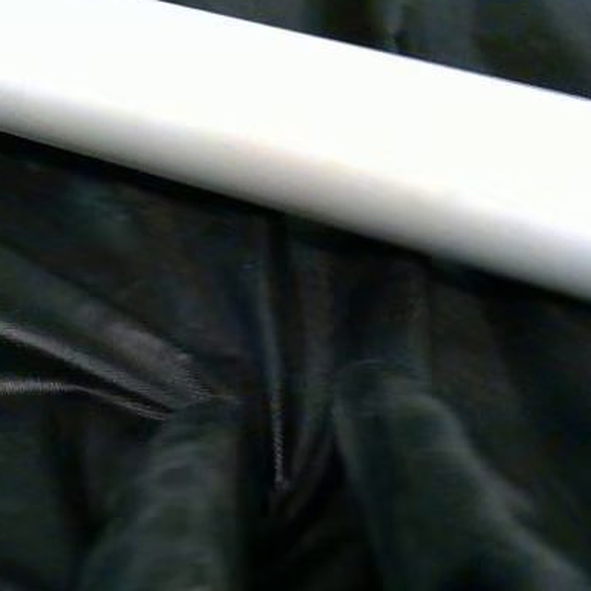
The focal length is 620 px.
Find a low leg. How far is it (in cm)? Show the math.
Location: (359, 133)
Edge pixels: (226, 195), (269, 26)
Size in the image = sqrt((269 - 226)**2 + (195 - 26)**2) = 174 px
Actual size ~ 2.5 cm
Depth = focal length * actual size / size in the image = 620 * 2.5 / 174 = 8.9 cm
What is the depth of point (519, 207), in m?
0.083
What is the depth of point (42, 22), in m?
0.090
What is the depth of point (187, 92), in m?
0.088
